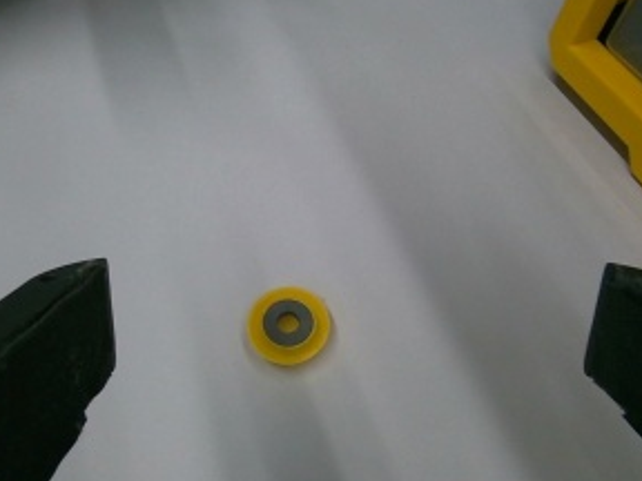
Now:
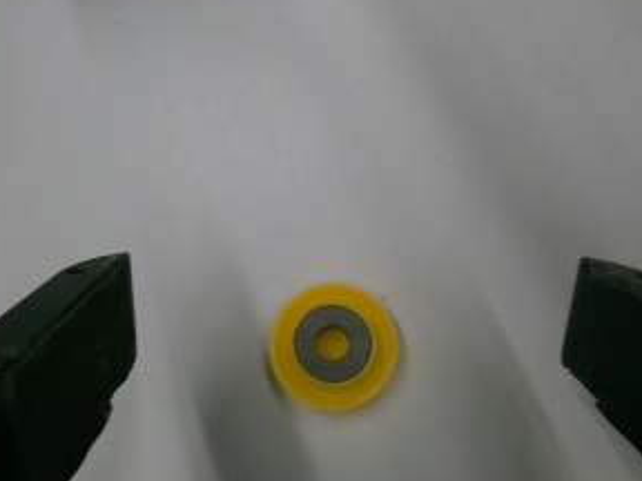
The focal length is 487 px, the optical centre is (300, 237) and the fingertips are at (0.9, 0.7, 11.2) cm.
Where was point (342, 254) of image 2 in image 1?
[296, 269]
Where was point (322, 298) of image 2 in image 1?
[282, 296]
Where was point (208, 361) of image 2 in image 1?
[202, 337]
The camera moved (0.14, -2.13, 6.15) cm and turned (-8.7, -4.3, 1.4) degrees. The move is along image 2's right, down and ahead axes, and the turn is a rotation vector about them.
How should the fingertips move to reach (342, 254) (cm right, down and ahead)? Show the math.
In image 1: (296, 269)
Lens distortion: small
Without the rotation = (296, 269) rotated by (8.7, 4.3, -1.4) degrees = (333, 195)
Shift in y = 195 - 254 = -59 px
Pixels from centre = 195 - 237 = -42 px
Depth = (focal length * move down - pixels from centre * move ahead) / shift = (487 * (-2.13) - (-42) * 6.15) / (-59) = (-1037.31 - (-258.3)) / (-59) = -779.01 / (-59) = 13.2 cm
Right of the camera = (x - centre x) * depth / focal length = (342 - 300) * 13.2 / 487 = 1.1 cm
Down from the camera = (y - centre y) * depth / focal length = (254 - 237) * 13.2 / 487 = 0.5 cm
From the fingertips = (right, down, depth) - fingertips = (1.1, 0.5, 13.2) - (0.9, 0.7, 11.2) = (0.2, -0.2, 2.0) cm
Between the fingers? no
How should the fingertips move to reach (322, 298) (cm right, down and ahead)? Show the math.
In image 1: (282, 296)
Lens distortion: small
Without the rotation = (282, 296) rotated by (8.7, 4.3, -1.4) degrees = (319, 222)
Shift in y = 222 - 298 = -76 px
Pixels from centre = 222 - 237 = -15 px
Depth = (focal length * move down - pixels from centre * move ahead) / shift = (487 * (-2.13) - (-15) * 6.15) / (-76) = (-1037.31 - (-92.25)) / (-76) = -945.06 / (-76) = 12.4 cm
Right of the camera = (x - centre x) * depth / focal length = (322 - 300) * 12.4 / 487 = 0.6 cm
Down from the camera = (y - centre y) * depth / focal length = (298 - 237) * 12.4 / 487 = 1.6 cm
From the fingertips = (right, down, depth) - fingertips = (0.6, 1.6, 12.4) - (0.9, 0.7, 11.2) = (-0.3, 0.9, 1.2) cm
Between the fingers? maybe
